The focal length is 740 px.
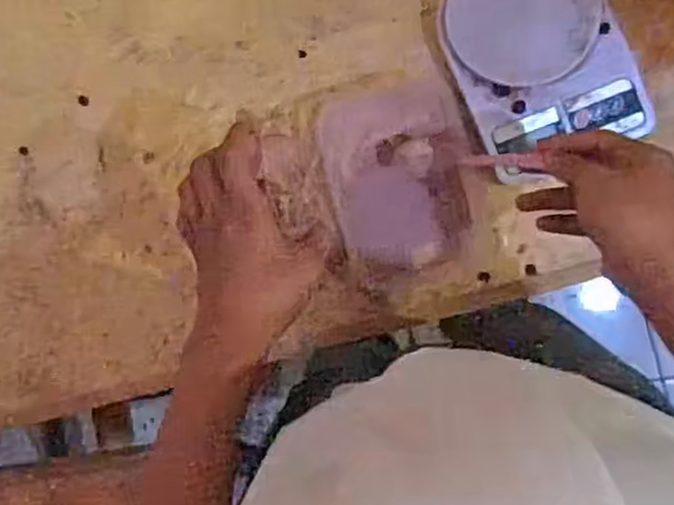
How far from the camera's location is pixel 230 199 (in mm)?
486

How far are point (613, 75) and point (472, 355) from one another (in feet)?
1.187

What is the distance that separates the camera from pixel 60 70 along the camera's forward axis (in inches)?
27.38

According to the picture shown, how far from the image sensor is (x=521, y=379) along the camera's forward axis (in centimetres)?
38.8

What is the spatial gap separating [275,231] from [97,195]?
0.296m

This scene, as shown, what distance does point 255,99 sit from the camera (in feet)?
2.247

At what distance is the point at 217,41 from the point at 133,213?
18.7 centimetres

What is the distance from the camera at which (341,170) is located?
0.657m

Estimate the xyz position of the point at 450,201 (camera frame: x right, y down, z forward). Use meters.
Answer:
(0.098, -0.049, 0.676)

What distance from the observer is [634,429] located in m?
0.389

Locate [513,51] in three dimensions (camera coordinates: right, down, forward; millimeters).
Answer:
(150, -177, 645)

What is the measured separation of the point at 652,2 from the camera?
0.643 m

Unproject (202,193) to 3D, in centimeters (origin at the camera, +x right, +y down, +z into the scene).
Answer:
(-9.4, -4.2, 49.9)

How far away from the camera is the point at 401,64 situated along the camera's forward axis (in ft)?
2.226

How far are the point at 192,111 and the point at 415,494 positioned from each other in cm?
46.6

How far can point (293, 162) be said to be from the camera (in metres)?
0.675

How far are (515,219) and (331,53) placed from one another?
0.738 ft

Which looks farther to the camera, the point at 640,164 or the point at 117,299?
the point at 117,299

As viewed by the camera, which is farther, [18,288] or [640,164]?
[18,288]

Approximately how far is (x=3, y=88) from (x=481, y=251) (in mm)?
494

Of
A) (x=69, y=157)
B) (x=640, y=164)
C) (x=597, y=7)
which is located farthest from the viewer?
(x=69, y=157)

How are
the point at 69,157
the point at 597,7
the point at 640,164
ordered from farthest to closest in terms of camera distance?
the point at 69,157
the point at 597,7
the point at 640,164
